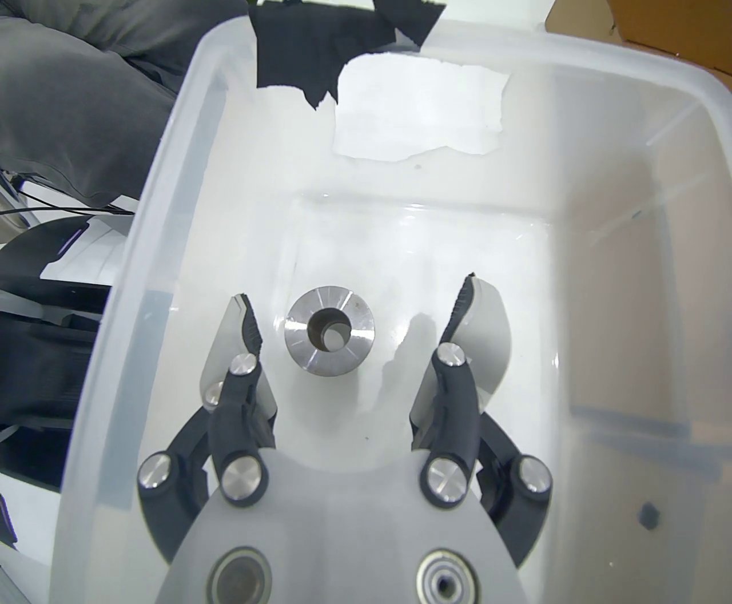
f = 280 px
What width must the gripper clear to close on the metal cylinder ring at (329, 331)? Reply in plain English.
It measures about 38 millimetres.
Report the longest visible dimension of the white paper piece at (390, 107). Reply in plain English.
About 72 millimetres.
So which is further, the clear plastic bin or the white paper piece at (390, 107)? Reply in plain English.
The clear plastic bin is further.
